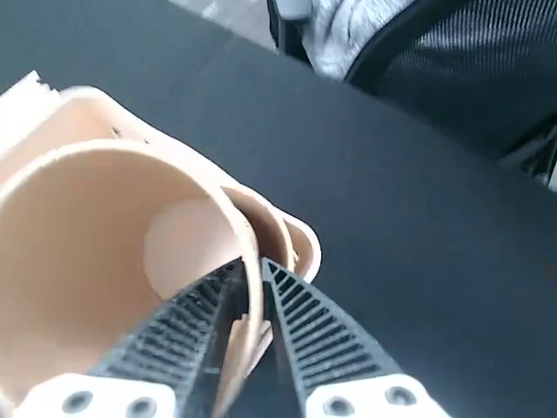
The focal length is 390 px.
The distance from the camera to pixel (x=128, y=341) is 0.09 m.
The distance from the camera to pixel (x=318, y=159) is 0.35 m.
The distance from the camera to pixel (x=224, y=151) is 0.35 m.
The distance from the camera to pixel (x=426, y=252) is 0.33 m.
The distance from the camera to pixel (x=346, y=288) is 0.31 m.
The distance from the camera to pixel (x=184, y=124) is 0.36 m.
